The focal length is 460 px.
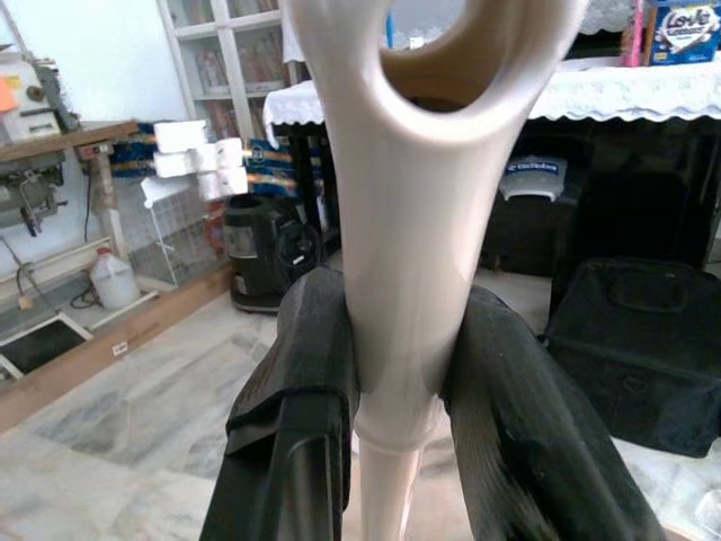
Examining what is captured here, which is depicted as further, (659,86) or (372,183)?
(659,86)

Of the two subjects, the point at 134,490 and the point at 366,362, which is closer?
the point at 366,362

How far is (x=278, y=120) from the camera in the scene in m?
1.47

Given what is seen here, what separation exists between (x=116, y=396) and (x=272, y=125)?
928mm

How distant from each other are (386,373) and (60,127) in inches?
63.56

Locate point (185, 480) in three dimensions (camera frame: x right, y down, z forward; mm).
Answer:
(-383, 464, 999)

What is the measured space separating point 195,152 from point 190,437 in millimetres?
894

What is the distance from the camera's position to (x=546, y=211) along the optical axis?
1.12 m

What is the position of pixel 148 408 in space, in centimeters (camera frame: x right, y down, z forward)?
(-56.0, 37.1, 120.7)

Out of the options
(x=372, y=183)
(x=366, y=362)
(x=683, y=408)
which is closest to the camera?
(x=372, y=183)

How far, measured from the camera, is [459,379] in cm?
8.3

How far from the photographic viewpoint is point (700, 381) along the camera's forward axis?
32.96 inches

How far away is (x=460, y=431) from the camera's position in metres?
0.08

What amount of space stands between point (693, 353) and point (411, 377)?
3.377ft

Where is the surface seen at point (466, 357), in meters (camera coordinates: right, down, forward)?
(0.018, 0.016, 0.079)

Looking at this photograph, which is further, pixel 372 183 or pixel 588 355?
pixel 588 355

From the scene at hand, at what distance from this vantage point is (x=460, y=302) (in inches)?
2.97

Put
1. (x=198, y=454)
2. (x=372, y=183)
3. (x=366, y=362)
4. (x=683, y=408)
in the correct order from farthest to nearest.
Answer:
(x=198, y=454)
(x=683, y=408)
(x=366, y=362)
(x=372, y=183)

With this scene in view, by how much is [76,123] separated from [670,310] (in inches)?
65.34

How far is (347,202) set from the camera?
66mm

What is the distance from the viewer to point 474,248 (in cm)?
6.9

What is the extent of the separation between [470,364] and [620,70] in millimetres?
1194

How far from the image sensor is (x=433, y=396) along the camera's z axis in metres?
0.09
